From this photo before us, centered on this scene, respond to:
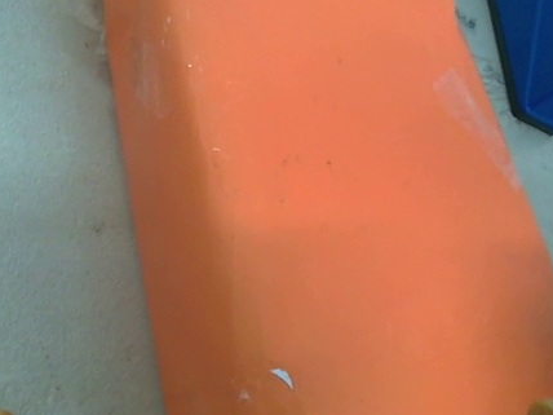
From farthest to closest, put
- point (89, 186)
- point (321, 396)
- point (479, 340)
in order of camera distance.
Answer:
point (89, 186) → point (479, 340) → point (321, 396)

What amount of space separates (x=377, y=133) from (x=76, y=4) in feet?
0.46

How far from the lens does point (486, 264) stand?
0.611ft

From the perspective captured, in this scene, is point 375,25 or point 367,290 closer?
point 367,290

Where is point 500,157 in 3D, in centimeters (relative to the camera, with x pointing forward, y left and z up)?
(21.7, -9.5, 2.1)

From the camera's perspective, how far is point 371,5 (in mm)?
202

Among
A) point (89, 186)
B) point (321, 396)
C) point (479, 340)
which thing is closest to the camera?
point (321, 396)

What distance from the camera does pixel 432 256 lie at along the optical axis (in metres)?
0.17

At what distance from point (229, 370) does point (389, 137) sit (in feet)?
0.33

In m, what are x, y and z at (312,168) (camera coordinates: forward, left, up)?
(0.156, -0.011, 0.012)

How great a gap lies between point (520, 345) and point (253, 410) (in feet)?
0.36

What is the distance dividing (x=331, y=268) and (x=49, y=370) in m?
0.10

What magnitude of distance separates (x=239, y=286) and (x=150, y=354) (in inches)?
2.72

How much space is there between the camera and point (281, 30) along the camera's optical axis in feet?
0.56

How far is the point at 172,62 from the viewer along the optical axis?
15.5 cm

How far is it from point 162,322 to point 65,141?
80 millimetres

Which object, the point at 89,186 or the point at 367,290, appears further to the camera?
the point at 89,186

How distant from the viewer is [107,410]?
165 millimetres

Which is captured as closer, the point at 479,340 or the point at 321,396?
the point at 321,396

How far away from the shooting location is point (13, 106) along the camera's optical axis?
0.19m

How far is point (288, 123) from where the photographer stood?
0.16 metres

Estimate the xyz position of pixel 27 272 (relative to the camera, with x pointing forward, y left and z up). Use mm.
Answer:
(168, 85, -22)

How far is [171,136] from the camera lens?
15.8cm
